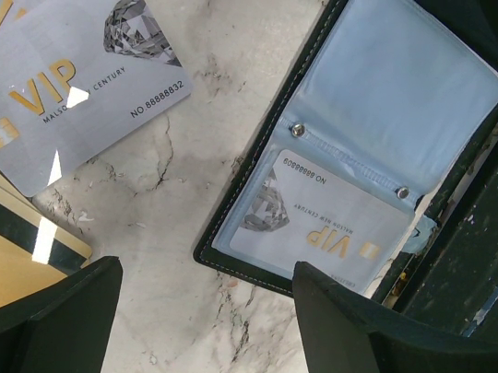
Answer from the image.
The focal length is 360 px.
To reach the card holder @ [385, 97], the thin card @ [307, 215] would have to move horizontally in the image, toward the right.
The vertical direction in the picture that takes the card holder @ [385, 97] to the thin card is down.
